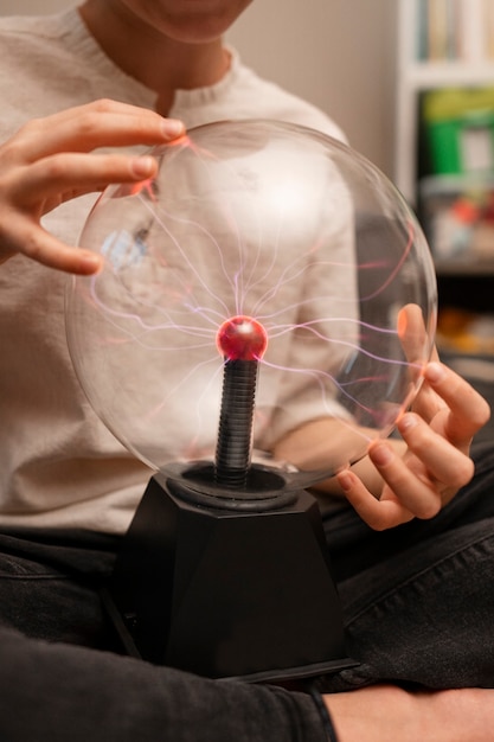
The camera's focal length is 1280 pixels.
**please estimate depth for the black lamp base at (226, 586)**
approximately 27.7 inches

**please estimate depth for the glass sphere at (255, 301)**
approximately 27.8 inches

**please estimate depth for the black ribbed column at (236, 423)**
approximately 27.5 inches

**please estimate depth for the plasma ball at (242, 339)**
approximately 27.1 inches

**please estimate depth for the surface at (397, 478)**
approximately 29.2 inches

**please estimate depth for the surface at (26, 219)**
approximately 26.4 inches

